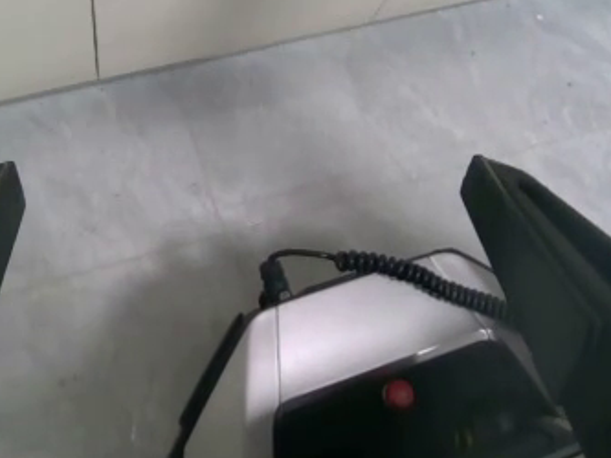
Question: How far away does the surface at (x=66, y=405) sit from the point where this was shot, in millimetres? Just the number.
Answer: 725

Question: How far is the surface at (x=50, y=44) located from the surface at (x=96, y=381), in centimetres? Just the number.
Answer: 42.0

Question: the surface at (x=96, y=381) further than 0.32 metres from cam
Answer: Yes.

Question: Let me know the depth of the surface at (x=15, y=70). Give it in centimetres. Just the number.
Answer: 64.2

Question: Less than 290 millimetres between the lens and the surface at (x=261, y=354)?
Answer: No.

